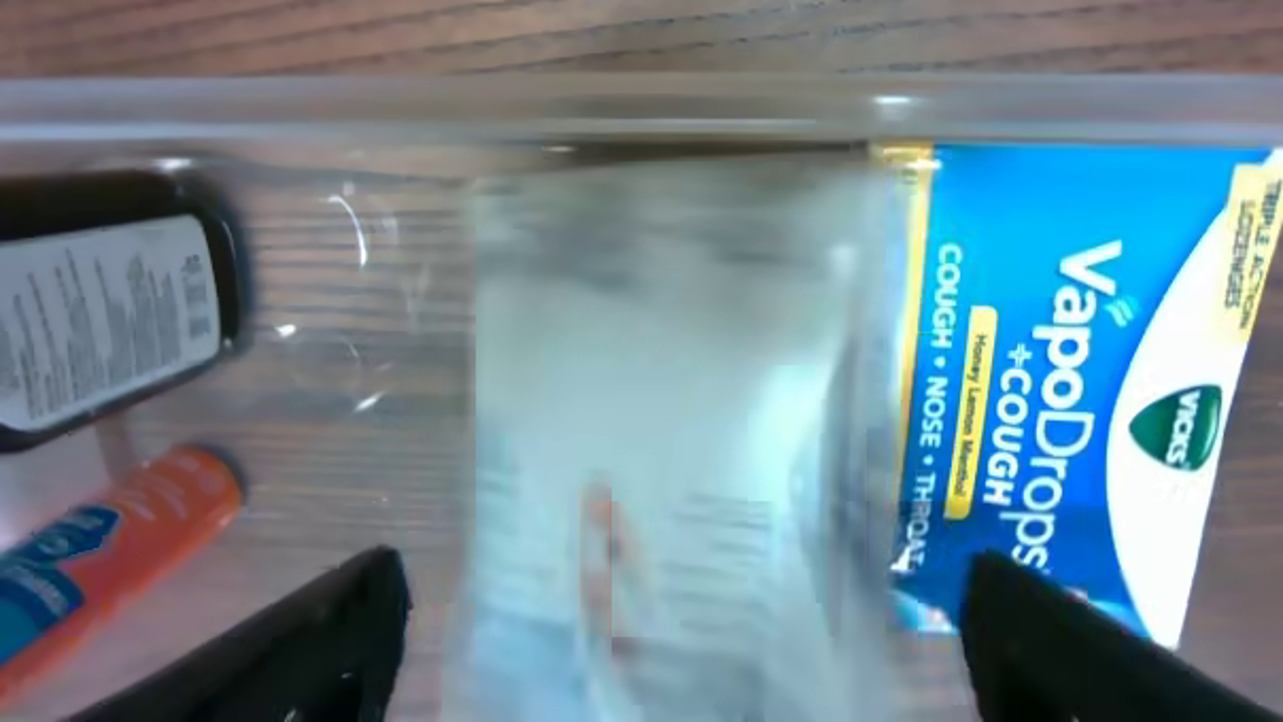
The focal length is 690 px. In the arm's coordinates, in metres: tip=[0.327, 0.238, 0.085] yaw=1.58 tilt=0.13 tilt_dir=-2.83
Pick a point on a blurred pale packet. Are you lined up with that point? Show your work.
Blurred pale packet: pixel (661, 383)
Going straight down, the gripper lands at: (683, 436)
Offset right in the image ≈ -0.005 m
Offset up in the image ≈ 0.011 m
Image right, in the arm's axes = (cos(yaw), sin(yaw)) = (cos(1.58), sin(1.58)) = (-0.009, 1.000)
Image up, in the arm's axes = (-sin(yaw), cos(yaw)) = (-1.000, -0.009)
Move = offset right · image right + offset up · image up = -0.005 · (-0.009, 1.000) + 0.011 · (-1.000, -0.009) = (-0.011, -0.005) m
New position = tip + move = (0.327, 0.238) + (-0.011, -0.005) = (0.316, 0.233) m
Distance to move = √((-0.011)² + (-0.005)²) = 0.012 m
Lined up (within 0.02 m)? 0.012 < 0.02, so yes
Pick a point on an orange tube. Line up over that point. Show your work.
Orange tube: pixel (117, 531)
Going straight down, the gripper lands at: (683, 436)
Offset right in the image ≈ -0.140 m
Offset up in the image ≈ -0.037 m
Image right, in the arm's axes = (cos(yaw), sin(yaw)) = (cos(1.58), sin(1.58)) = (-0.009, 1.000)
Image up, in the arm's axes = (-sin(yaw), cos(yaw)) = (-1.000, -0.009)
Move = offset right · image right + offset up · image up = -0.140 · (-0.009, 1.000) + (-0.037) · (-1.000, -0.009) = (0.038, -0.140) m
New position = tip + move = (0.327, 0.238) + (0.038, -0.140) = (0.365, 0.098) m
Distance to move = √(0.038² + (-0.140)²) = 0.145 m
Lined up before moving (within 0.02 m)? 0.145 ≥ 0.02, so no
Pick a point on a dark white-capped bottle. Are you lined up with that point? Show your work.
Dark white-capped bottle: pixel (107, 296)
Going straight down, the gripper lands at: (683, 436)
Offset right in the image ≈ -0.123 m
Offset up in the image ≈ 0.025 m
Image right, in the arm's axes = (cos(yaw), sin(yaw)) = (cos(1.58), sin(1.58)) = (-0.009, 1.000)
Image up, in the arm's axes = (-sin(yaw), cos(yaw)) = (-1.000, -0.009)
Move = offset right · image right + offset up · image up = -0.123 · (-0.009, 1.000) + 0.025 · (-1.000, -0.009) = (-0.024, -0.123) m
New position = tip + move = (0.327, 0.238) + (-0.024, -0.123) = (0.303, 0.115) m
Distance to move = √((-0.024)² + (-0.123)²) = 0.125 m
Lined up (within 0.02 m)? 0.125 ≥ 0.02, so no
